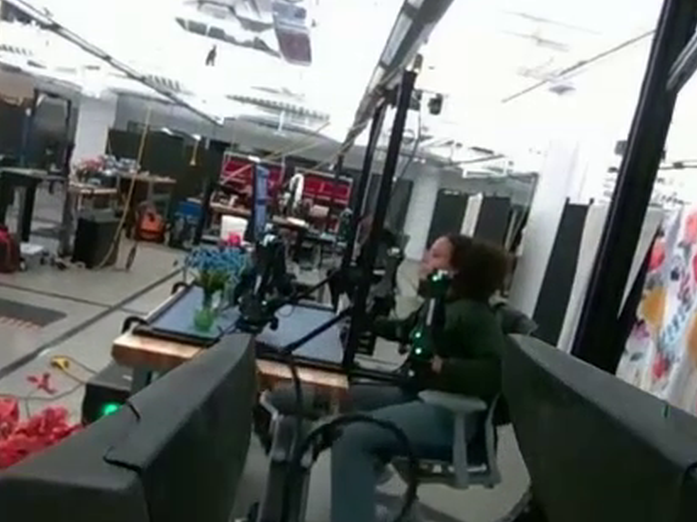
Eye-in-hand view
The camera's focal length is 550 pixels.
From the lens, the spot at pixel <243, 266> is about 2.021 meters away.
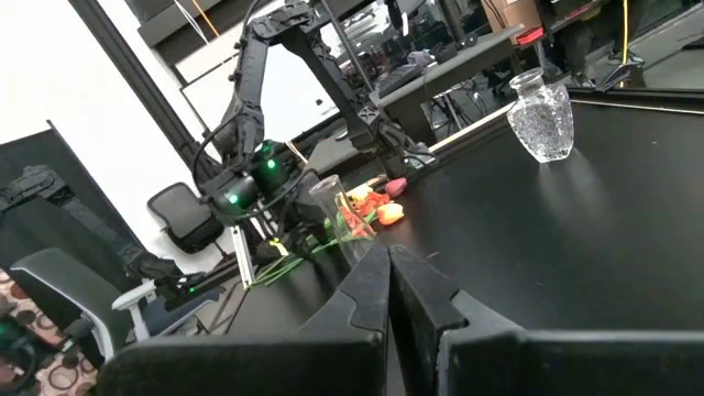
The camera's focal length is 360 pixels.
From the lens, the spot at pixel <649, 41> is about 3.171 meters away.
